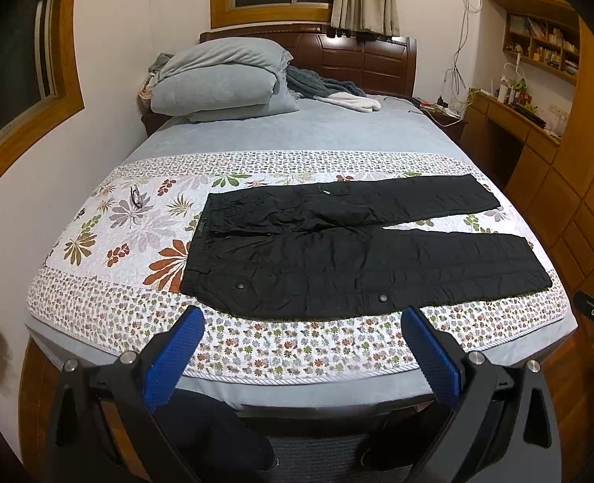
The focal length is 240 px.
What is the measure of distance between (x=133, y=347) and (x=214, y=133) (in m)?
1.028

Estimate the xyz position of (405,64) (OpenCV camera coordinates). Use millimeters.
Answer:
(941, -1553, 1511)

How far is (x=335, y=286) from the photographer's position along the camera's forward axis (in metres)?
0.465

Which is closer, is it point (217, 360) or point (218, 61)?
point (217, 360)

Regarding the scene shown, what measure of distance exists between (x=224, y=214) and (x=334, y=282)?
0.338m

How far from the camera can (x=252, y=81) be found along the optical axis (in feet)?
3.347

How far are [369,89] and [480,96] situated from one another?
1236 mm

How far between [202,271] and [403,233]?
1.598ft

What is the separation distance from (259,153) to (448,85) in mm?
2200

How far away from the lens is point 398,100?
160.6 cm

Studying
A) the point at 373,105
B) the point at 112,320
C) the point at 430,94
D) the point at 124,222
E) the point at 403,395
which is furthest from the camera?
the point at 430,94

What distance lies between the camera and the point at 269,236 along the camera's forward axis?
565mm

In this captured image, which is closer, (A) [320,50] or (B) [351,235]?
(B) [351,235]

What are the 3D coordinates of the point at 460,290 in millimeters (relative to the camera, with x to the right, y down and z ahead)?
(368, 110, 441)

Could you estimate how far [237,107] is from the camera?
1.124 m

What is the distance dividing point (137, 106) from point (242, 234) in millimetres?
1899

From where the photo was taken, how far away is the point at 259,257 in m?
0.517

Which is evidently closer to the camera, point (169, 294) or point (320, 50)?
point (169, 294)

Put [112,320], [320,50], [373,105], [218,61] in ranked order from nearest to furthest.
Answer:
[112,320] < [218,61] < [373,105] < [320,50]

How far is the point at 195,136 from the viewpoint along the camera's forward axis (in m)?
1.039

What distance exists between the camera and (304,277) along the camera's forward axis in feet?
1.571

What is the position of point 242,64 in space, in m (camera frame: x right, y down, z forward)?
(-0.298, -0.944, 0.999)

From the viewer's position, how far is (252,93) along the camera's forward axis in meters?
1.055
